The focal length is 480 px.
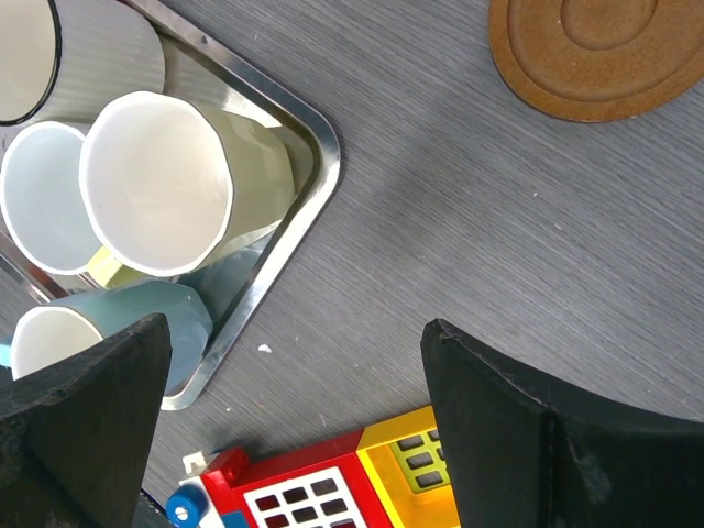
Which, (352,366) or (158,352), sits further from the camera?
(352,366)

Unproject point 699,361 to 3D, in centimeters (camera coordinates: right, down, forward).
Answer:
(18.3, 5.2, 26.9)

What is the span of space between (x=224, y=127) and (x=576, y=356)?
0.756ft

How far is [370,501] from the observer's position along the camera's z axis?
294 mm

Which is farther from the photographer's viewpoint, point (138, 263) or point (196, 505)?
point (196, 505)

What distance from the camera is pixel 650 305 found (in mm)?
270

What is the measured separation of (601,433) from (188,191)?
226mm

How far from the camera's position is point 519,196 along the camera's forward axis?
0.28 meters

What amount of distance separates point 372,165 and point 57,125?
0.589 ft

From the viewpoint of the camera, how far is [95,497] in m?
0.09

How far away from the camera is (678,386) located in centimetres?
27.4

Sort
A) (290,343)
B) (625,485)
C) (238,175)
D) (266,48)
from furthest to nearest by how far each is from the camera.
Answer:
(290,343)
(266,48)
(238,175)
(625,485)

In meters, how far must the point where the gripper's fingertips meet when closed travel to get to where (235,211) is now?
0.08

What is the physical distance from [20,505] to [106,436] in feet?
0.10

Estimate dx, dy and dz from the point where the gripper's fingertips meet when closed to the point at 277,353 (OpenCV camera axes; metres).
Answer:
(-0.036, 0.044, 0.189)

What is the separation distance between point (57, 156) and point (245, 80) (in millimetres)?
124

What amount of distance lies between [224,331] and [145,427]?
8.70 inches

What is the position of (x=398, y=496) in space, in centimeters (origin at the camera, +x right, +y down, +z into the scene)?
(2.9, 14.6, 30.0)

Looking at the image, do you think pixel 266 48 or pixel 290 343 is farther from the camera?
pixel 290 343

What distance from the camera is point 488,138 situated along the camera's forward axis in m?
0.28

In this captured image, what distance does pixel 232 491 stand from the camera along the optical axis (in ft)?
1.03

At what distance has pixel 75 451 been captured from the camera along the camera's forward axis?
8.2 cm

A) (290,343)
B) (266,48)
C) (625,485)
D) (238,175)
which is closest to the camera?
(625,485)

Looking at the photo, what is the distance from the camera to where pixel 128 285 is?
0.28 metres

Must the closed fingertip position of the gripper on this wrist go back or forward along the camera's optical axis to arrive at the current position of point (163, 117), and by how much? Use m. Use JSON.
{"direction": "forward", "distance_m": 0.066}

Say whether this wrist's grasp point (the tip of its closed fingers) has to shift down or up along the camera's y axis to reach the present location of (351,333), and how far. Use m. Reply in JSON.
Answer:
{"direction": "down", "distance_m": 0.027}

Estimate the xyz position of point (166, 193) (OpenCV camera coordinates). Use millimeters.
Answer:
(-97, -37, 241)
